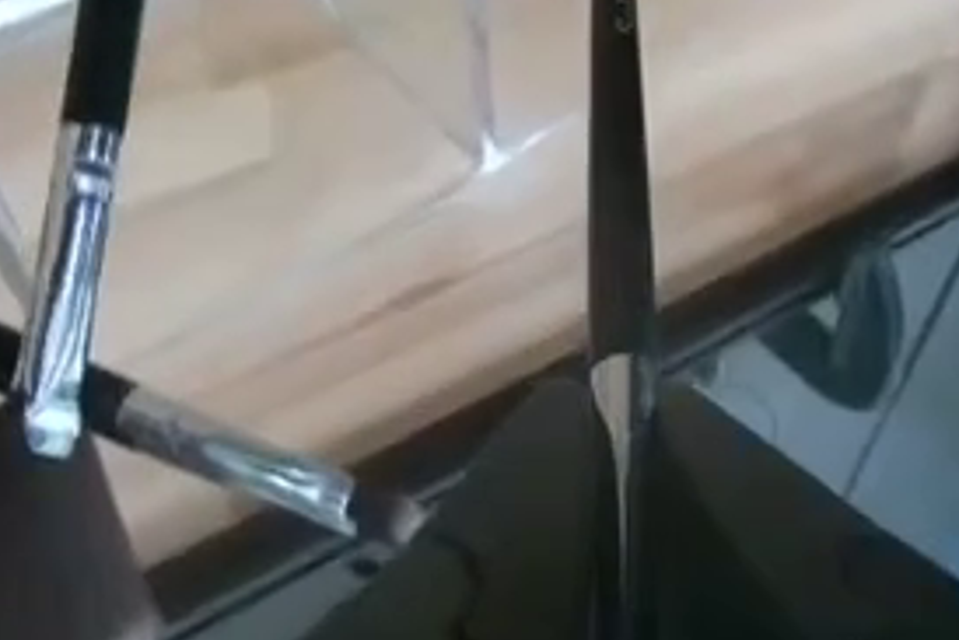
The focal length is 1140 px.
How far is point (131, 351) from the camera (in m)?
0.270
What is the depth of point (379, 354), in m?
0.330
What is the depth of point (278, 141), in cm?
25.5
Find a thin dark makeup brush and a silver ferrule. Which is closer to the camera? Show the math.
Thin dark makeup brush: at (628, 410), depth ~ 9.9 cm
Silver ferrule: at (82, 187), depth ~ 12.6 cm
Depths: 9.9 < 12.6
Answer: thin dark makeup brush
